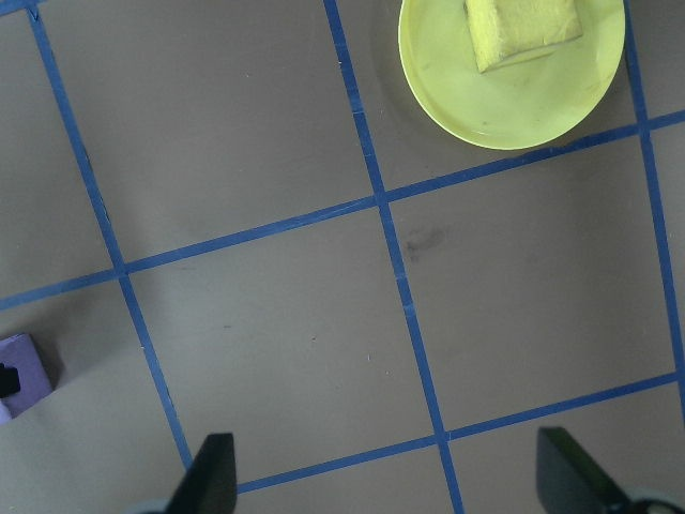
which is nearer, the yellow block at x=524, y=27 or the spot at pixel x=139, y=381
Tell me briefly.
It's the yellow block at x=524, y=27.
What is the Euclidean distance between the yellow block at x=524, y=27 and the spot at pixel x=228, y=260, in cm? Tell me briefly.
Close to 30.5 cm.
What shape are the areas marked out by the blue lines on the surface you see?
They are four-sided, like squares or rectangles in a grid.
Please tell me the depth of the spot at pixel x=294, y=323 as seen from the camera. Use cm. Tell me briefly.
Approximately 45.9 cm.
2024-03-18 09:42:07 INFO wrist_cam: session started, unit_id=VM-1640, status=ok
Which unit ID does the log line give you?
VM-1640
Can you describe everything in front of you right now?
I'm looking at a grey surface marked into a grid with blue lines. A yellow plate with a yellow block on it is at the top right, and a purple block with dark markings is partly in view at the left edge. Two dark gripper fingers show at the bottom.
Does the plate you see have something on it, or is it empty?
It has a block-shaped object resting on it.
